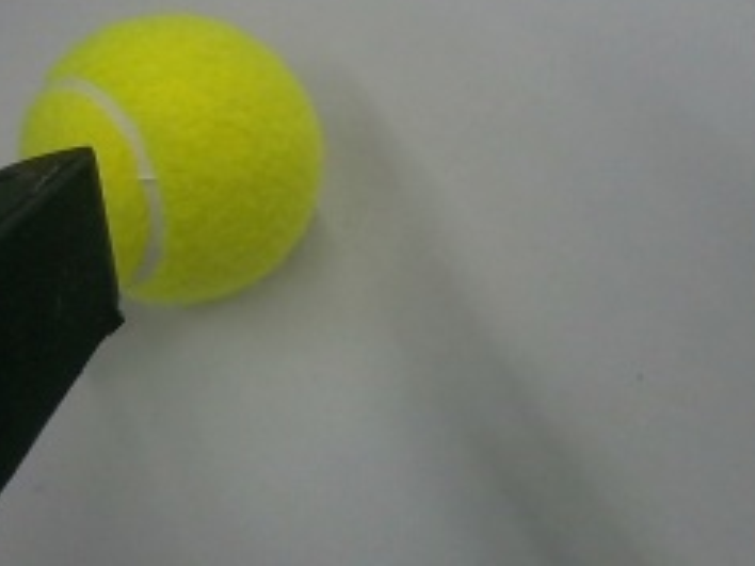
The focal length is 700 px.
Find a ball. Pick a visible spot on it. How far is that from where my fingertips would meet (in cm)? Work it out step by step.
Where the fingertips would meet: pixel (459, 235), depth ≈ 11.2 cm
Ball: pixel (183, 151), depth ≈ 13.5 cm
Forward = object depth - fingertip depth = 13.5 - 11.2 = 2.3 cm
Right of the fingertips ≈ -5.2 cm
Down from the fingertips ≈ -1.5 cm
Distance = √(forward² + right² + down²) = √(2.3² + (-5.2)² + (-1.5)²) = 5.9 cm
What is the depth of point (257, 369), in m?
0.171
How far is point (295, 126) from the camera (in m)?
0.154
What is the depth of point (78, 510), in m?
0.156
